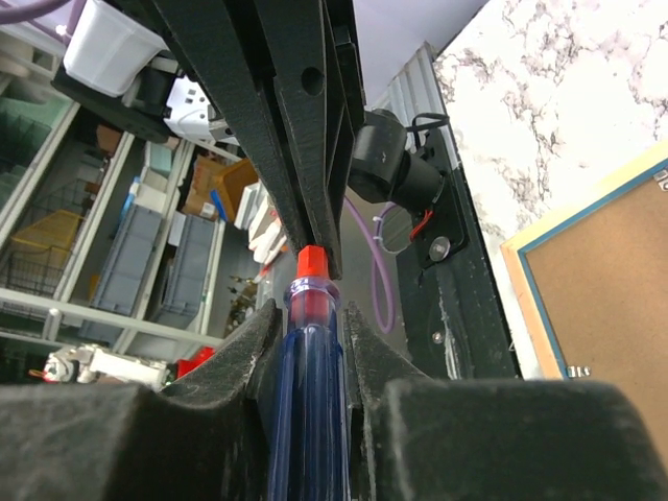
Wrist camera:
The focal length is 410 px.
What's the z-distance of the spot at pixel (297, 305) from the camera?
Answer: 0.13 metres.
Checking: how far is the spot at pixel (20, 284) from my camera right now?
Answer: 1.89 metres.
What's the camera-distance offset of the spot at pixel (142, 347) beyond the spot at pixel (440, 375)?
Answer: 1.63 metres.
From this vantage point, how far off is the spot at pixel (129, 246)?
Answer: 2.10 metres.
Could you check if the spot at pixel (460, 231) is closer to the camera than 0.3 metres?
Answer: No.
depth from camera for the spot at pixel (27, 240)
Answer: 1.97 metres.
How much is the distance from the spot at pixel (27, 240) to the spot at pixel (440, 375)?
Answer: 2.25 metres.
